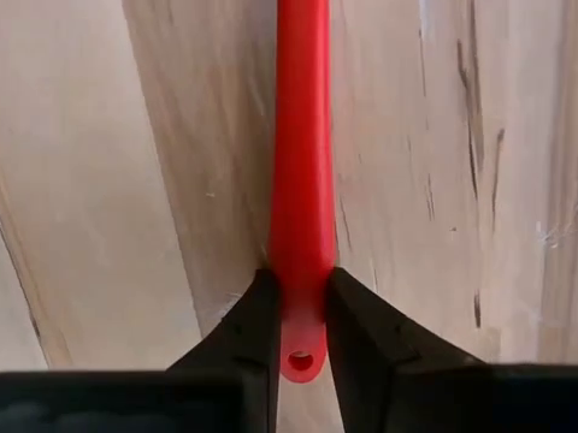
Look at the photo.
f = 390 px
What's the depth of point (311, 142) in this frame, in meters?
0.088 m.
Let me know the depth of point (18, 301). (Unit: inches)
4.3 in.
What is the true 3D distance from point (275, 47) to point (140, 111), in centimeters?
3.6 cm.
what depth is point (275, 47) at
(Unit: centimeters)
8.8 cm.
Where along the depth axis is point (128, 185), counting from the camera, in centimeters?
9.8 cm.
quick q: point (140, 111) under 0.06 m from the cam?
No.
